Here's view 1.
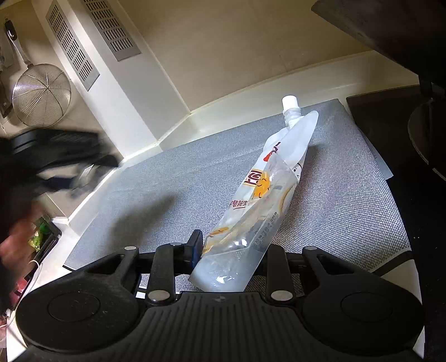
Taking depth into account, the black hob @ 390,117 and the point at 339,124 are 3.2 inches apart.
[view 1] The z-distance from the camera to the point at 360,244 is 3.8 inches.
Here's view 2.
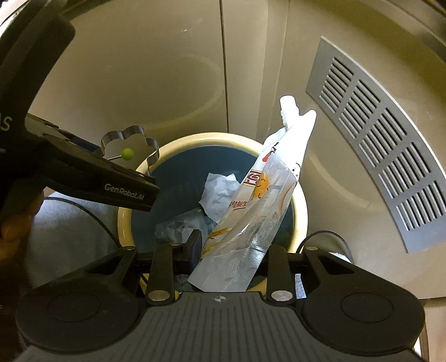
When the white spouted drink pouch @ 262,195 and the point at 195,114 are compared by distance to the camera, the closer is the white spouted drink pouch @ 262,195.
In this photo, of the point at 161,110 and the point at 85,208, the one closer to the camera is the point at 85,208.
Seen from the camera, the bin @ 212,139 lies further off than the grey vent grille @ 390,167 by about 8.2 inches.
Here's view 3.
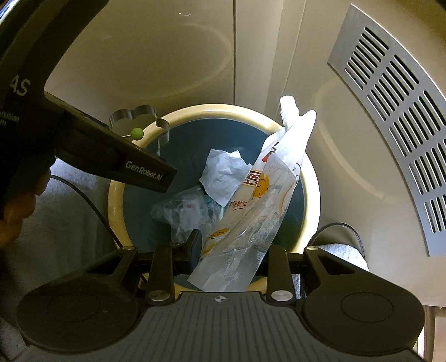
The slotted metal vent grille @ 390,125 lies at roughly 5.6 inches from the camera.
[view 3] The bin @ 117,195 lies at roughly 10.2 inches from the camera.
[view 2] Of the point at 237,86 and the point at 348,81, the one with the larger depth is the point at 237,86.
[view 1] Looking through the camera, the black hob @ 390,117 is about 7.3 inches away.
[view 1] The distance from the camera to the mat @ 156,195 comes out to 12.4 inches.
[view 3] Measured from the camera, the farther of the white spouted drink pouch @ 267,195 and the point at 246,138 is the point at 246,138.
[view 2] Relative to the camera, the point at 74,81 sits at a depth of 7.7 inches.
